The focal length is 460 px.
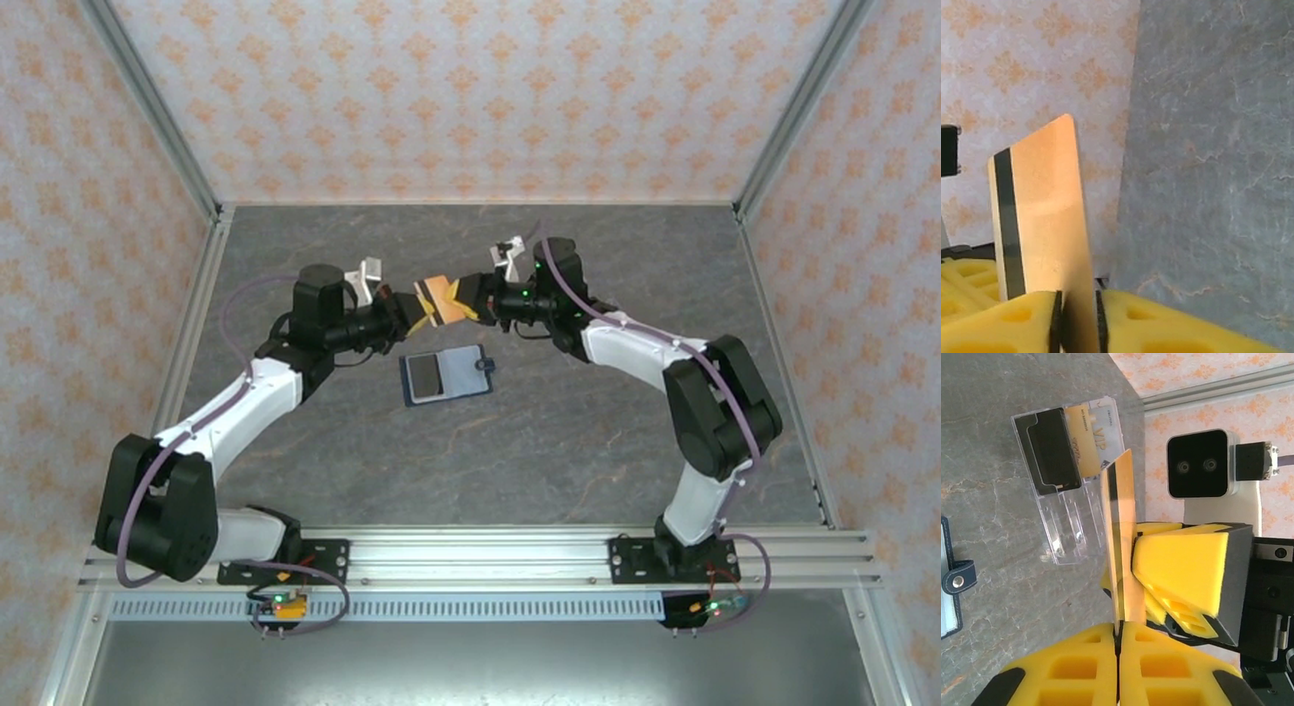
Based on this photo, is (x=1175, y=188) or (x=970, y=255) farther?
(x=1175, y=188)

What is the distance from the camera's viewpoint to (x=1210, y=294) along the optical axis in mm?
423

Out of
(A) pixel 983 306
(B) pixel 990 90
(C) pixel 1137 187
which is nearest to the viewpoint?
(A) pixel 983 306

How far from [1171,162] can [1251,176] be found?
137mm

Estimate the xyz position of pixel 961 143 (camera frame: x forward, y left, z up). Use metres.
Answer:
(0.627, 0.219, 0.046)

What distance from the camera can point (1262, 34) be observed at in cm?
34.8

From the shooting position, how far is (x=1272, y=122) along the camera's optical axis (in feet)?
1.116

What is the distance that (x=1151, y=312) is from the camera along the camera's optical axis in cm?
8.2

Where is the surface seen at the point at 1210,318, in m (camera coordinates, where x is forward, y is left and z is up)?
(0.424, -0.081, -0.124)

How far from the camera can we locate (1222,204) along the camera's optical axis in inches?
15.86

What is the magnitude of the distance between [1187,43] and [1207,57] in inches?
1.64

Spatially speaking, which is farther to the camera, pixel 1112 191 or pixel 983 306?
pixel 1112 191

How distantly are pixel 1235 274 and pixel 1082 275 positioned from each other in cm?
32.3

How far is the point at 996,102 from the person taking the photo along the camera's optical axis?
623mm

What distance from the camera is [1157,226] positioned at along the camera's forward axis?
0.526m

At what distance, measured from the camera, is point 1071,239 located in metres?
0.090

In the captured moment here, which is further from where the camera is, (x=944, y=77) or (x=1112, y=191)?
(x=1112, y=191)

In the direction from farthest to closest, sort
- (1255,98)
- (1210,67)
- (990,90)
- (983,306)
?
(990,90) > (1210,67) > (1255,98) > (983,306)

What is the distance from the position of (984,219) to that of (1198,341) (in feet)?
2.068

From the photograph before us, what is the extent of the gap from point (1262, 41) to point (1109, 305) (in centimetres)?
31.3

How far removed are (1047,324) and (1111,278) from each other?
60.4 centimetres

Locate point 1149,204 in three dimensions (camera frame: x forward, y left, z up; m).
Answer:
(0.546, -0.036, -0.032)

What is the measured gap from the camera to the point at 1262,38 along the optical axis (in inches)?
13.70
